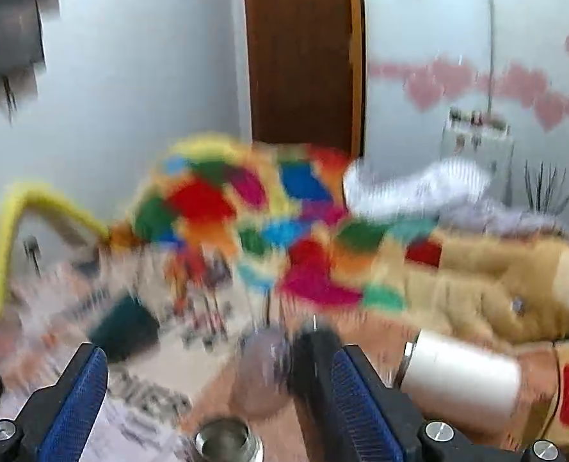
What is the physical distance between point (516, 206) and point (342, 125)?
54.15 inches

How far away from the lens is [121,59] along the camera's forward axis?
1.692m

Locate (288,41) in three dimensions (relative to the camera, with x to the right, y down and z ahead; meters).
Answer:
(0.073, -1.397, 2.695)

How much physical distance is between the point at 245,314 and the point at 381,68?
71.28 inches

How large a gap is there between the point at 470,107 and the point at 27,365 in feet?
7.254

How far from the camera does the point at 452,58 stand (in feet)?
6.106

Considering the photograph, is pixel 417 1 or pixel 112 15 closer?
pixel 112 15

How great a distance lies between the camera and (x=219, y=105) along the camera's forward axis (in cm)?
273.0

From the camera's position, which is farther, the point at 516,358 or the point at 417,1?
the point at 417,1

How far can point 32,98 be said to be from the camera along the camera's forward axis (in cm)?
124.6

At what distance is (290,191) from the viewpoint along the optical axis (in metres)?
1.137

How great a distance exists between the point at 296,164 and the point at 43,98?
103.3cm

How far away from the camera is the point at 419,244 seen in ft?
2.816

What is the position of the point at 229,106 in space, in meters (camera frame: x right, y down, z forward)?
(-0.392, -0.942, 2.870)

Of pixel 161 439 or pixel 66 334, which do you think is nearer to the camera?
pixel 161 439

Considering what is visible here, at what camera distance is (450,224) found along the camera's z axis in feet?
2.853

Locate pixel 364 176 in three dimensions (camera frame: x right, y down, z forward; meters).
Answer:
(0.246, -0.166, 1.184)

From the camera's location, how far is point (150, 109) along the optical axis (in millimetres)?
1994

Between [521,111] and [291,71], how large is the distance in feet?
5.456

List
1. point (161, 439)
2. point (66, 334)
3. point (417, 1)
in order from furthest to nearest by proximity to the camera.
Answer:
point (417, 1) → point (66, 334) → point (161, 439)

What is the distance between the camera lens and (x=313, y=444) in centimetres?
38.1

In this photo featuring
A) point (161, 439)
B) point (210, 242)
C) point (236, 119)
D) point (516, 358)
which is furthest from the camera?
point (236, 119)

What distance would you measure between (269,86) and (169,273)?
2.449 meters
